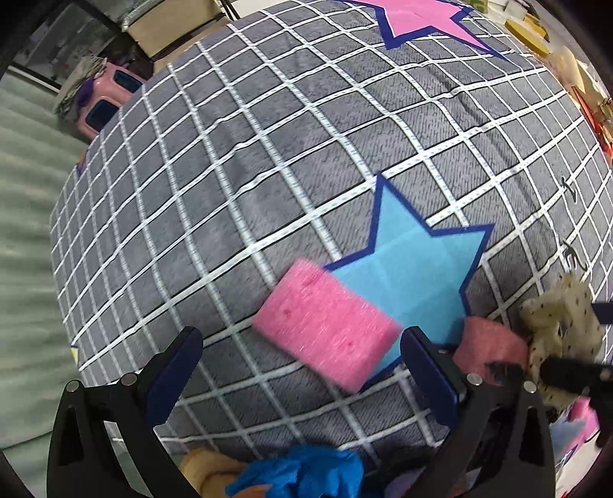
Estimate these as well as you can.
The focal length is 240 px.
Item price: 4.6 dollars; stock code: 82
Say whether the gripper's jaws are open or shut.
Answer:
Open
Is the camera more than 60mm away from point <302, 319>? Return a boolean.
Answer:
True
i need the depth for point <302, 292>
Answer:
130mm
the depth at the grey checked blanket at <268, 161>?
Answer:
140mm
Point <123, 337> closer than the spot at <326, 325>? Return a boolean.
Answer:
False
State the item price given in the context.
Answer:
The item price is 4.6 dollars.
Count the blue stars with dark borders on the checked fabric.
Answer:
One
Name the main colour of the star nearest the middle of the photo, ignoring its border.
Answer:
Light blue
